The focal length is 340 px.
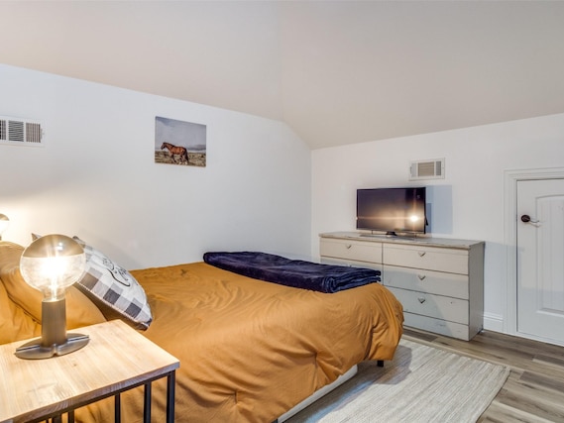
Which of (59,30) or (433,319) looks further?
(433,319)

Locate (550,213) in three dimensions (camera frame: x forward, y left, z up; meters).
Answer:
(2.96, -2.32, -0.02)

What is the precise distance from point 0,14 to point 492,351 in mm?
4393

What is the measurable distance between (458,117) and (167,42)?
2.74 m

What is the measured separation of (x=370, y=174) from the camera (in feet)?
13.5

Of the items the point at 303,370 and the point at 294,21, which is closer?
the point at 303,370

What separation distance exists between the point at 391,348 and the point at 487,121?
2350 mm

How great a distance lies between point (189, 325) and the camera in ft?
5.03

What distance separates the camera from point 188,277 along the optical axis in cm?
261

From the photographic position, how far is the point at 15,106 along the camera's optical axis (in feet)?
8.35

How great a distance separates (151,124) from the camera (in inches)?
126

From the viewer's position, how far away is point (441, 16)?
245 centimetres

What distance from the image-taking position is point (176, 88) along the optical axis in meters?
3.26

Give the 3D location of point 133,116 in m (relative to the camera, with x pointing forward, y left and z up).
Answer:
(3.10, 1.36, 0.87)

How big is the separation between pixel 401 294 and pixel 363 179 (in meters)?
1.46

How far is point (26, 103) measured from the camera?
259cm

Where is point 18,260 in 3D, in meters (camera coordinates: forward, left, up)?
(1.49, 1.16, -0.21)

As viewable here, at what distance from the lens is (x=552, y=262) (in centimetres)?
296

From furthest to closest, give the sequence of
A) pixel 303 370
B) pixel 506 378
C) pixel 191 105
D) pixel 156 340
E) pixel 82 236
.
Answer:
pixel 191 105 > pixel 82 236 > pixel 506 378 > pixel 303 370 > pixel 156 340

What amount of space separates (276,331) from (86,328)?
2.70 feet

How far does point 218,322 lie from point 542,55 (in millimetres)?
2881

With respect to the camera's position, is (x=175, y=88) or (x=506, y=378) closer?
(x=506, y=378)

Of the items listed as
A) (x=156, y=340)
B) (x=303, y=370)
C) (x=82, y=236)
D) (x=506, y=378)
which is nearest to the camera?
(x=156, y=340)
